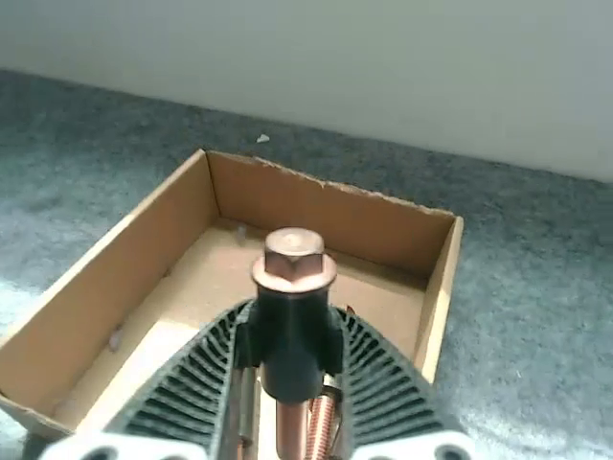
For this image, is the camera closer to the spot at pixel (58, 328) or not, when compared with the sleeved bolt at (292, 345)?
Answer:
No.
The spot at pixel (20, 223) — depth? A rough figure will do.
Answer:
About 11 inches.
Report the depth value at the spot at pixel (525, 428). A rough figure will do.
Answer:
About 8 inches.
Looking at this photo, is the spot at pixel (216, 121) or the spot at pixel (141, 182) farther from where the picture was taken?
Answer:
The spot at pixel (216, 121).
